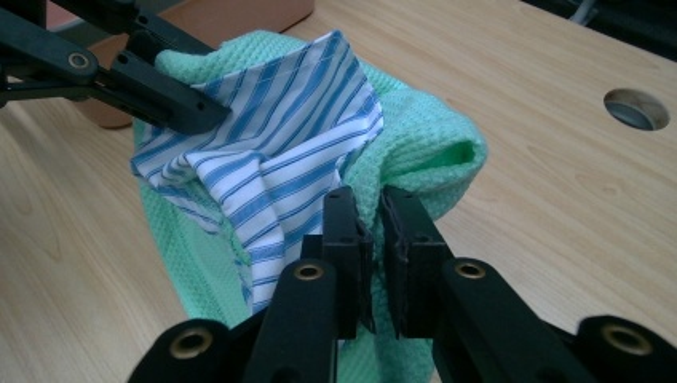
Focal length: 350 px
As the crow flies, point (237,126) to the wooden table at (543,184) is 0.224 m.
From the look of it, point (34,185) is 0.255 m from the camera.
Seen from the camera, point (468,267) lies at a depth of 0.069 m.
Seen from the camera, the wooden table at (543,184) lies at a depth of 0.253 m.
The Euclidean distance from point (141,45) to point (468,267) measures 0.134 m.
